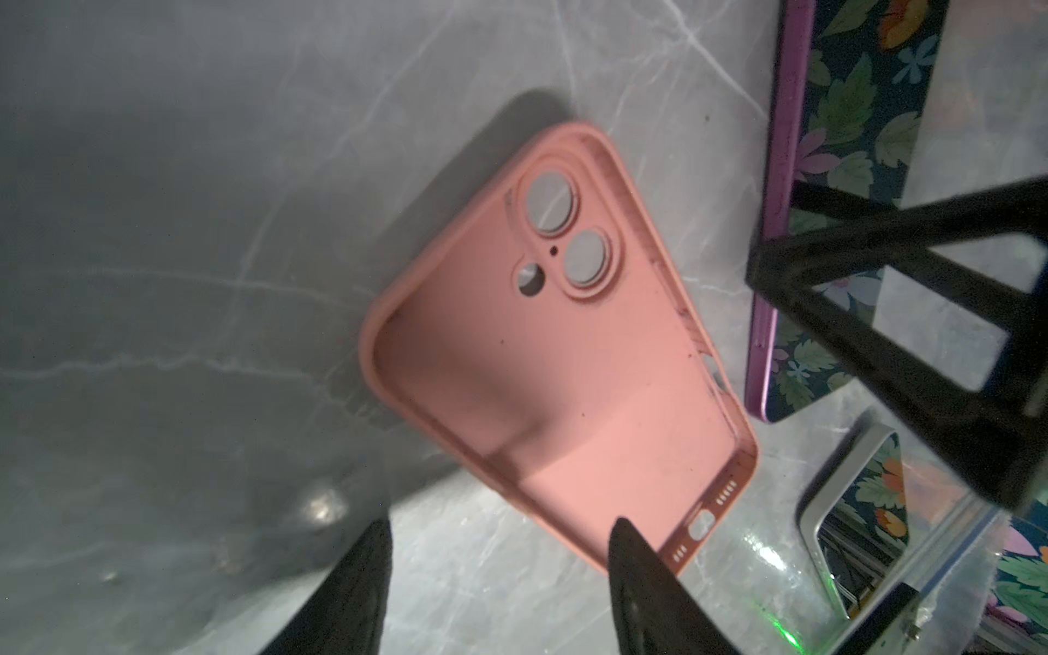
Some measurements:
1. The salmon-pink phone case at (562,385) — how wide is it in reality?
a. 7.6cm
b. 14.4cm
a
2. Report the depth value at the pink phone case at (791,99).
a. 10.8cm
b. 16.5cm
a
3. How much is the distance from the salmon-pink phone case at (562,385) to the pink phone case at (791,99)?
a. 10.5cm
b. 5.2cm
a
